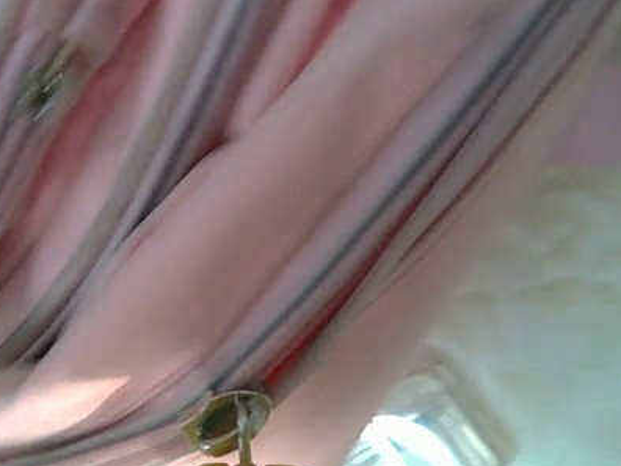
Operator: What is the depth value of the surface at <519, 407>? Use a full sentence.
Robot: The distance from the camera to the surface at <519, 407> is 18.6 centimetres.
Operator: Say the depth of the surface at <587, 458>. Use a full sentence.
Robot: In camera coordinates, the surface at <587, 458> has a depth of 17.7 centimetres.
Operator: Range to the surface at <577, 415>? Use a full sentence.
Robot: The surface at <577, 415> appears at a camera distance of 17.7 centimetres.
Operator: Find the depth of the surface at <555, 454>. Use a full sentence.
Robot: From the lens, the surface at <555, 454> is about 18.1 centimetres away.
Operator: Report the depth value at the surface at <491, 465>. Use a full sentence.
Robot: The surface at <491, 465> appears at a camera distance of 19.1 centimetres.
